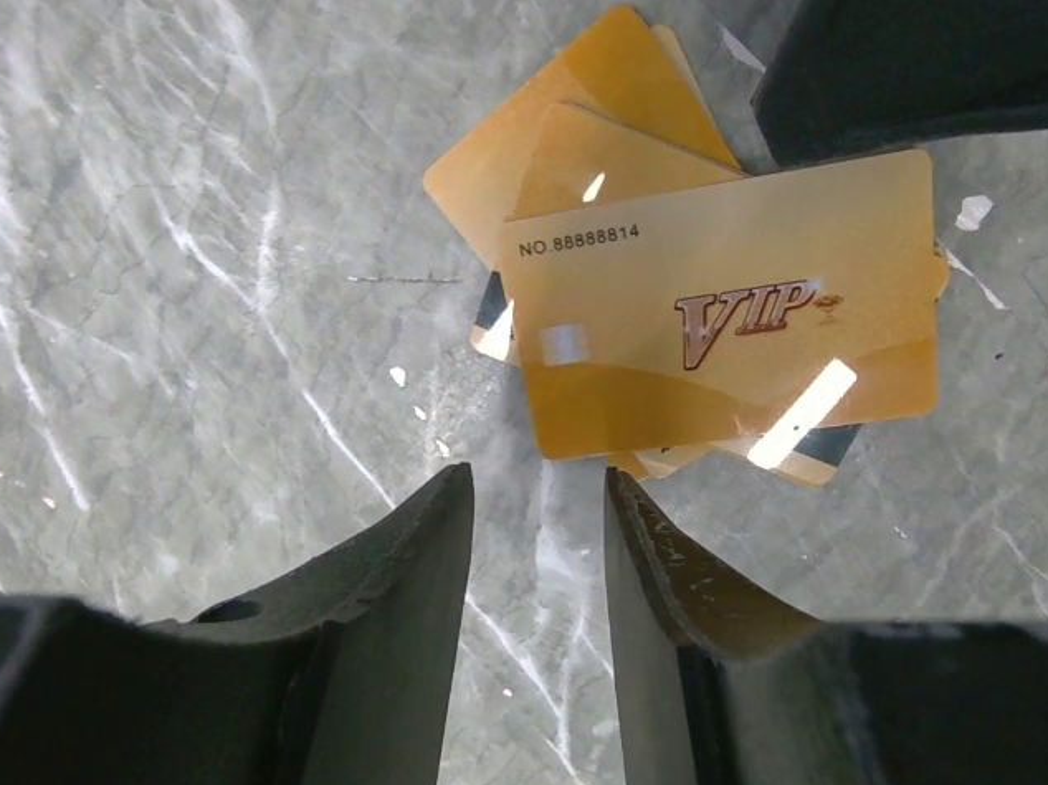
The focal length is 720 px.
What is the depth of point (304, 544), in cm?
19.0
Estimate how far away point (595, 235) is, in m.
0.146
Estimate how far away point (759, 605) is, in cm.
7.9
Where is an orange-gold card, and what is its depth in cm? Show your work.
Location: (698, 294)
Opposite edges: (519, 350), (946, 277)
Size in pixels = √((946 − 519)² + (350 − 277)²) = 433 px
True size ≈ 8.8 cm
Distance from the camera = focal length × true size / size in pixels = 720 × 8.8 / 433 = 14.6 cm
